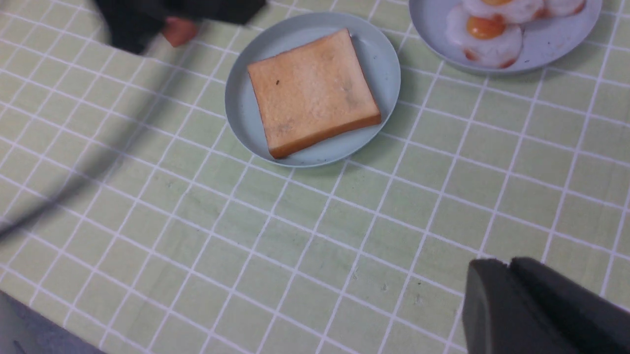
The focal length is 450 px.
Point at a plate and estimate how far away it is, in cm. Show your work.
Position in the image: (307, 27)
Edges: (225, 89), (399, 89)
Span in pixels = 399 − 225 = 174 px
True span ≈ 18.5 cm
Distance = focal length × true span ÷ span in pixels = 450 × 18.5 ÷ 174 = 47.8 cm
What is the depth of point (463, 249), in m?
0.390
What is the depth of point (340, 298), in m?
0.396
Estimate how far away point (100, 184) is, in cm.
49.1
